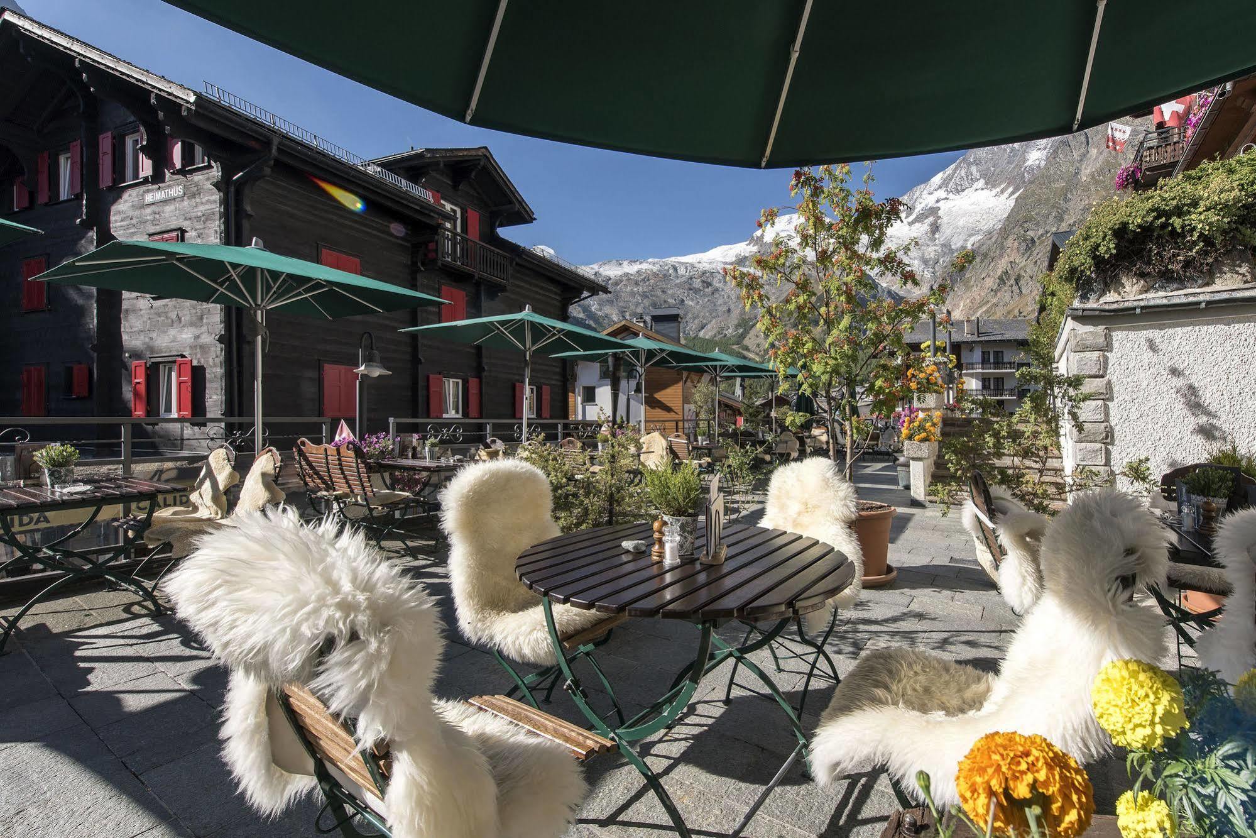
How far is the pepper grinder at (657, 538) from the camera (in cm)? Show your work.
Edge pixels: (659, 516), (659, 562)
Real size ≈ 17.9 cm
Size in the image = 562 − 516 = 46 px
Focal length ≈ 590 px
Depth = focal length × real size ÷ size in the image = 590 × 17.9 ÷ 46 = 229.6 cm
